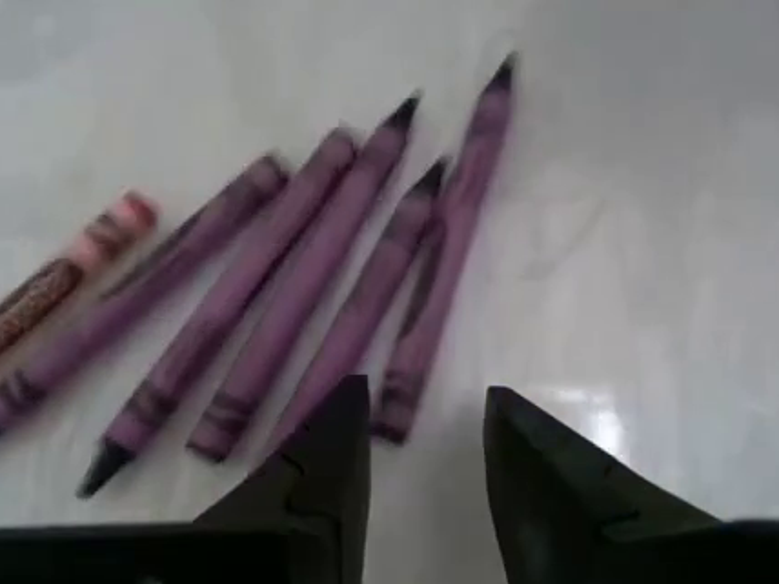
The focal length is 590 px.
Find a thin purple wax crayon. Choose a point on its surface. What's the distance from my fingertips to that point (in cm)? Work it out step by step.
Where the fingertips would meet: pixel (427, 412), depth ~ 10.9 cm
Thin purple wax crayon: pixel (324, 246), depth ~ 13.8 cm
Forward = object depth - fingertip depth = 13.8 - 10.9 = 2.9 cm
Right of the fingertips ~ -2.1 cm
Down from the fingertips ~ -3.4 cm
Total distance = sqrt(forward**2 + right**2 + down**2) = sqrt(2.9**2 + (-2.1)**2 + (-3.4)**2) = 4.9 cm
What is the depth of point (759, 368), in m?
0.138
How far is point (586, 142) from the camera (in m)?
0.154
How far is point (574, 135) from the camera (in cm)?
15.5
